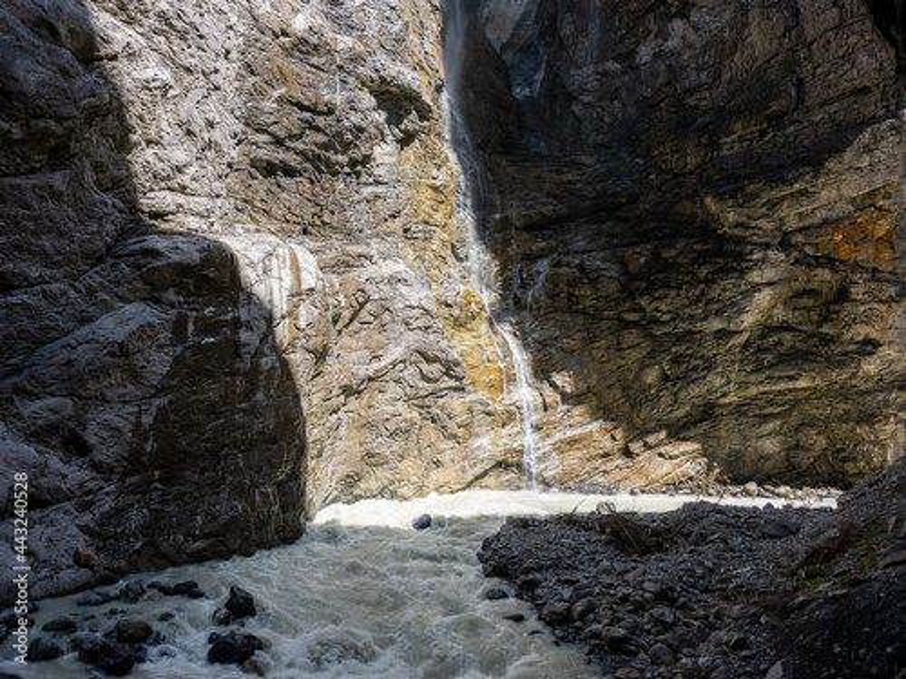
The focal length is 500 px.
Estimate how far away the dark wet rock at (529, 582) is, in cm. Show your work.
Endpoints: (515, 587), (542, 578)
Actual span ≈ 36.9 cm
Apparent span = sqrt((542 - 515)^2 + (587 - 578)^2) = 28 px
Distance from the camera = focal length * actual span / apparent span = 500 * 36.9 / 28 = 658.9 cm
